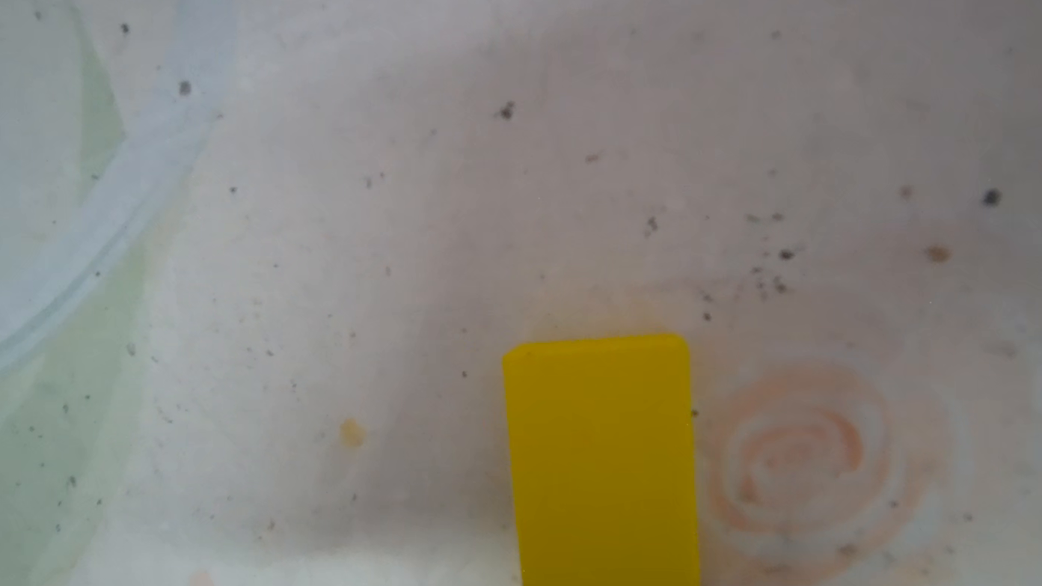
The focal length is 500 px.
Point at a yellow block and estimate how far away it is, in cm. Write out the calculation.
Location: (595, 566)
Opposite edges: (518, 536), (695, 525)
Size in pixels = sqrt((695 - 518)^2 + (536 - 525)^2) = 177 px
Real size ≈ 2.9 cm
Distance from the camera = focal length * real size / size in pixels = 500 * 2.9 / 177 = 8.2 cm
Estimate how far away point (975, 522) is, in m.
0.08
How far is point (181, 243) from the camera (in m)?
0.12
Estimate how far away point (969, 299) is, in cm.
8.0
